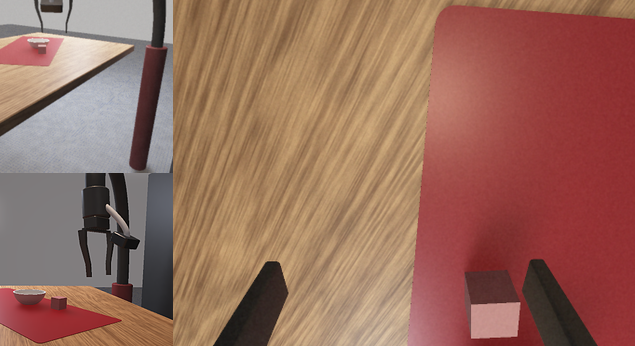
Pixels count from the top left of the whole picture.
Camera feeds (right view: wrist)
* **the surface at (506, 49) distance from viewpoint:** 14.6 cm
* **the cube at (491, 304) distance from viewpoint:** 17.0 cm
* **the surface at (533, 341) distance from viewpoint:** 21.9 cm
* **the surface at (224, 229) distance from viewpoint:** 19.2 cm
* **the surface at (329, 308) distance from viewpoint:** 21.4 cm
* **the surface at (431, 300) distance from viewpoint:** 20.7 cm
